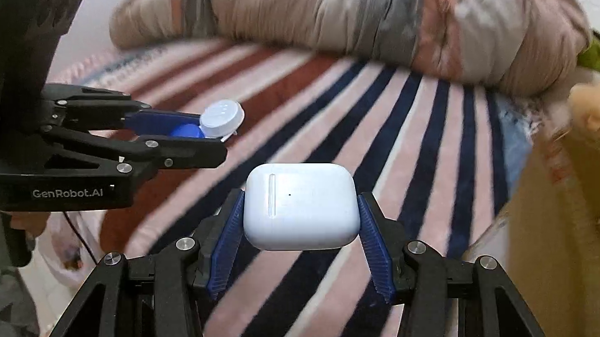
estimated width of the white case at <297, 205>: 4.9 centimetres.
